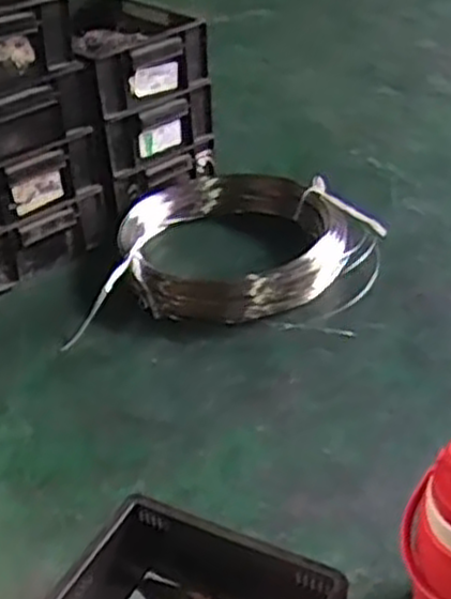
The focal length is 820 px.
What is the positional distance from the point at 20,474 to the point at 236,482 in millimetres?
282

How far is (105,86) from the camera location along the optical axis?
4.488 feet

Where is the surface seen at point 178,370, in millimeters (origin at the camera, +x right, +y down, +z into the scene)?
(-70, 107, 1218)

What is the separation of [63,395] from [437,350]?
1.777ft

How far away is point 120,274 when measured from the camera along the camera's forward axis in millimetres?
1307

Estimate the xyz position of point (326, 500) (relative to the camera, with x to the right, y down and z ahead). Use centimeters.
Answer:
(12.3, 24.6, 99.8)

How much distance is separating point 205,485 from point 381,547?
0.22 metres

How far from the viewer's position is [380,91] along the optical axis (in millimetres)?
2148

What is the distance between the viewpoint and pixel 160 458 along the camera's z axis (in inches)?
41.46

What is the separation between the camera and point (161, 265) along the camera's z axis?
1.49 m

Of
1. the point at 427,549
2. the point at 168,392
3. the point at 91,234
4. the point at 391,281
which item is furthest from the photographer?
the point at 91,234

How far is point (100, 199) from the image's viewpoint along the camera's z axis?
1.46m

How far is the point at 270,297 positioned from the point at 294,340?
93mm

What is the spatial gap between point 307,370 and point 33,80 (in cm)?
60.9

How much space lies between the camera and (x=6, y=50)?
1.22 metres

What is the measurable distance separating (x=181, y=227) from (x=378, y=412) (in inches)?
21.56

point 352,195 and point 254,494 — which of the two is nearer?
point 254,494

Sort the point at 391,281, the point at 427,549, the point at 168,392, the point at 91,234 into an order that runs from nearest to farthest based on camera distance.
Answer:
the point at 427,549
the point at 168,392
the point at 391,281
the point at 91,234

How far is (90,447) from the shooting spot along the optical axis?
1.07m

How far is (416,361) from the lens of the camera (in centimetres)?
117.4

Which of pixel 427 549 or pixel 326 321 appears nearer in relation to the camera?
pixel 427 549

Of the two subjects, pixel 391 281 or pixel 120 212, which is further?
pixel 120 212

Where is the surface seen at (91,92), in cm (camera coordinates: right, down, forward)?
(-21.8, -33.7, 134.5)
